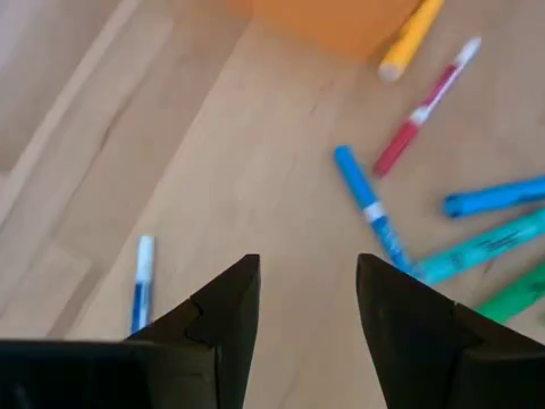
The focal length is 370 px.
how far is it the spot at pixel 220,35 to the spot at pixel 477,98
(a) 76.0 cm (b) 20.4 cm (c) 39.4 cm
(b)
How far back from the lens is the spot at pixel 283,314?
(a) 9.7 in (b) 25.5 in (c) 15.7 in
(a)
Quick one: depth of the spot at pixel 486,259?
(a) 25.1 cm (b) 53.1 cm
(a)
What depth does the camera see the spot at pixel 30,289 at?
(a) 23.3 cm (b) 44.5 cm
(a)
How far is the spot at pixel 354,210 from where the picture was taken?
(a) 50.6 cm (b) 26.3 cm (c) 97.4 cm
(b)
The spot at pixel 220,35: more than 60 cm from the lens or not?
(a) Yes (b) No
(b)
